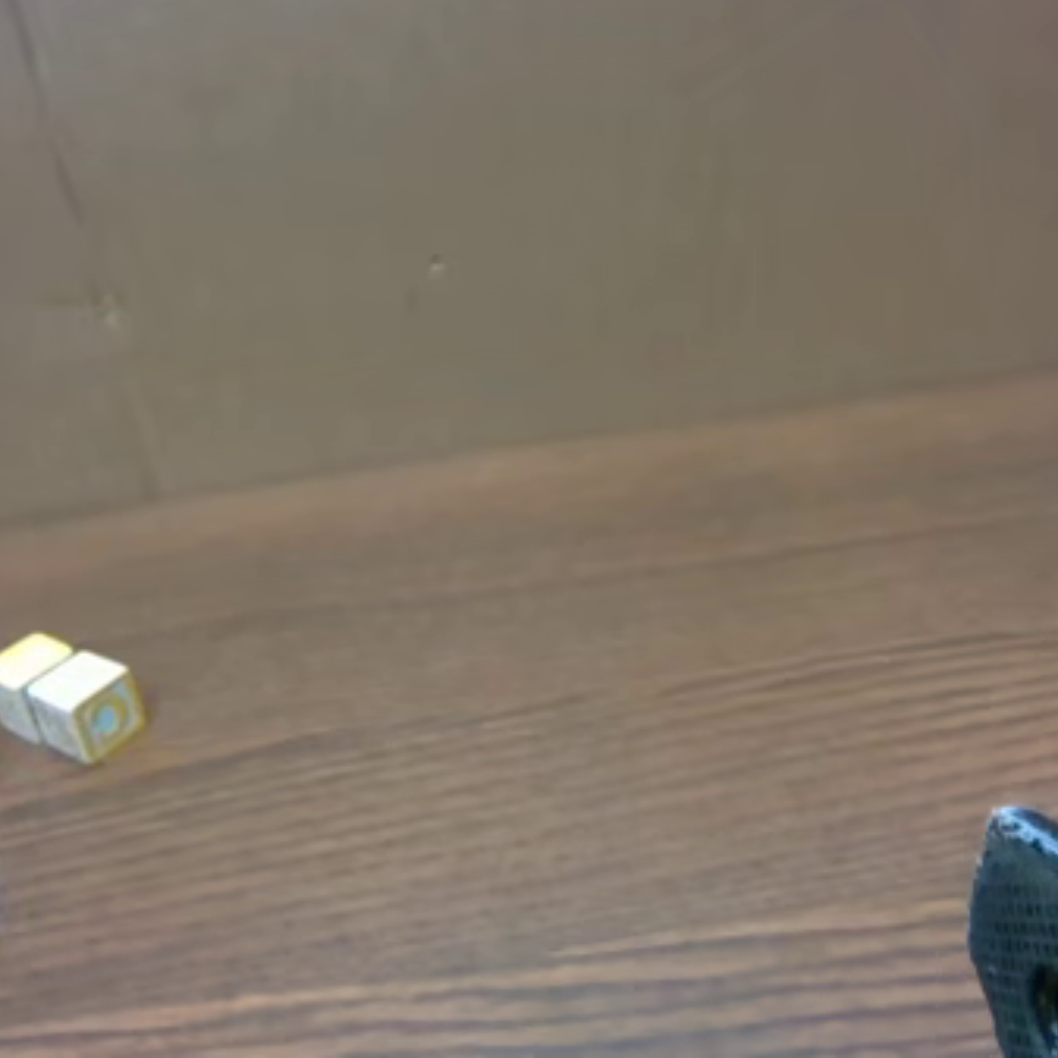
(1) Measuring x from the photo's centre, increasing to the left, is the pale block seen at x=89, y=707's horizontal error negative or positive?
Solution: positive
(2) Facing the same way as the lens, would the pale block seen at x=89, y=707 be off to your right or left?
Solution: left
